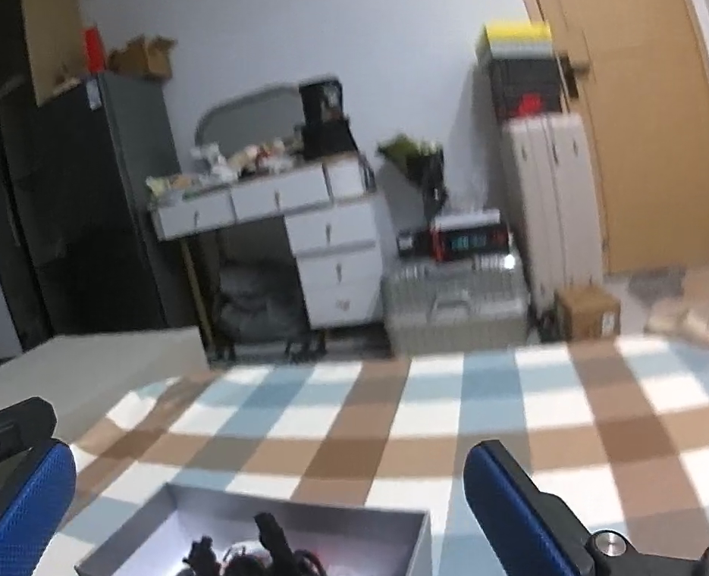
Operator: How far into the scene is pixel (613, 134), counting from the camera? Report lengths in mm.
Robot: The camera is 1787 mm from pixel (613, 134).
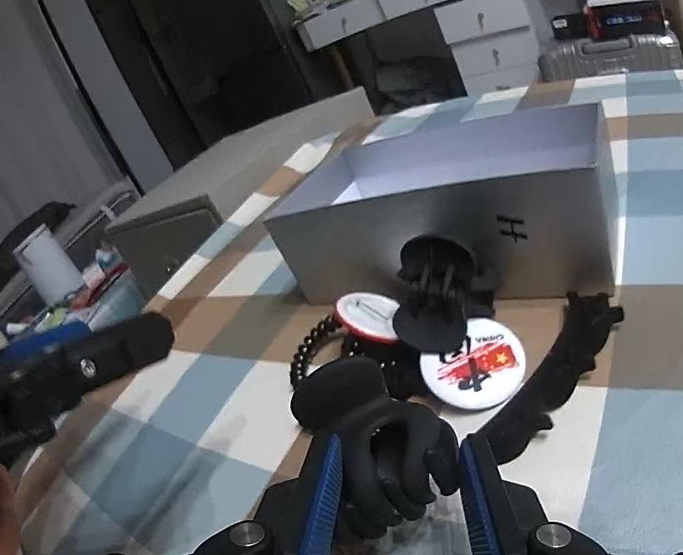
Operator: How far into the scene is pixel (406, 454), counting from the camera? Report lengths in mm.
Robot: The camera is 116 mm from pixel (406, 454).
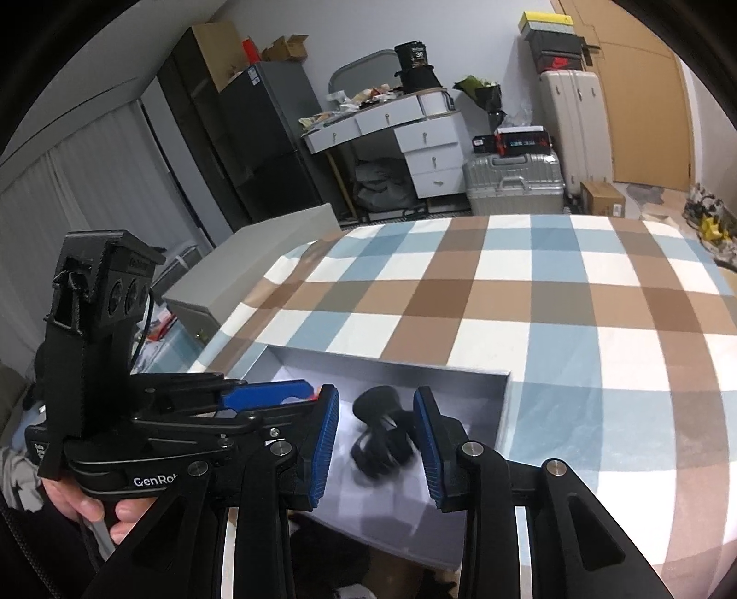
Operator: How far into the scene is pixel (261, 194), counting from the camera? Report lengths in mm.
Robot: The camera is 2036 mm from pixel (261, 194).
